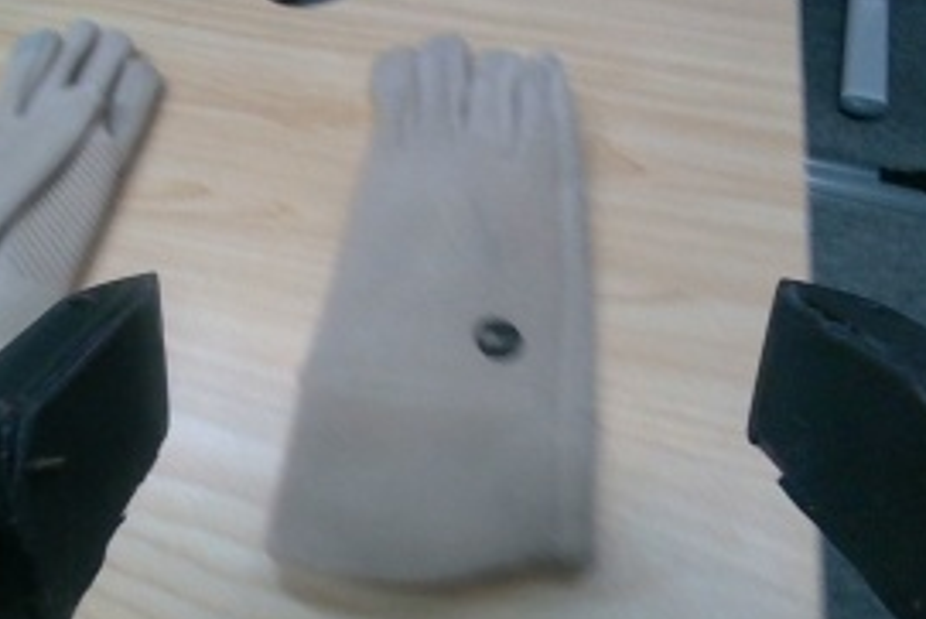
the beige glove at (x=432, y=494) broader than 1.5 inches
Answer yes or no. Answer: Yes.
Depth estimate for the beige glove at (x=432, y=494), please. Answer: ~200 millimeters.
